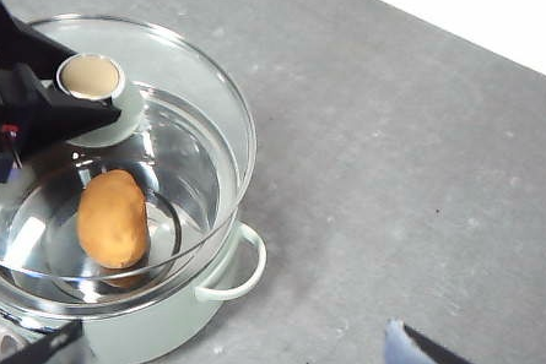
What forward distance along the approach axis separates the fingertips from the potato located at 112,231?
about 32.5 cm
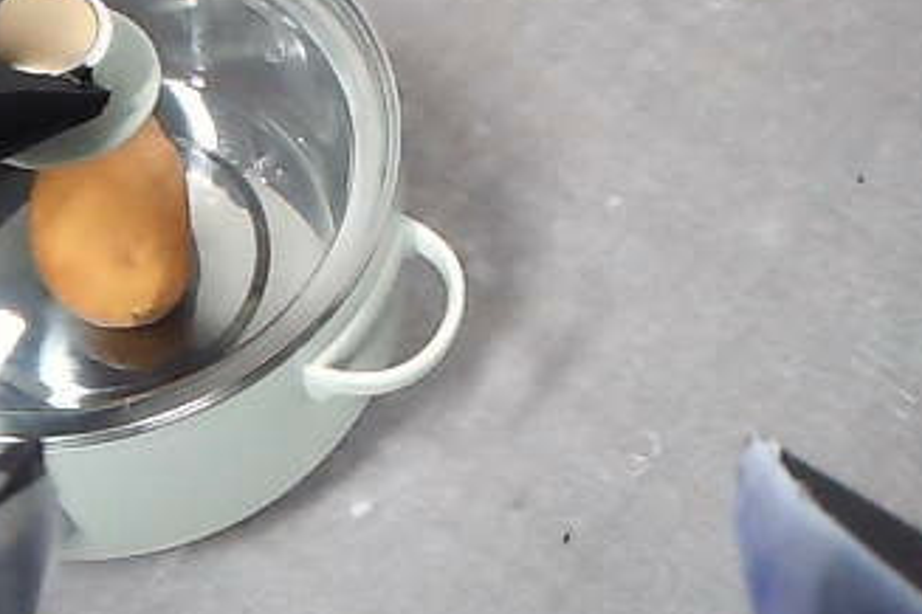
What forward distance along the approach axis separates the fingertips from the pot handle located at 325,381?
about 26.8 cm
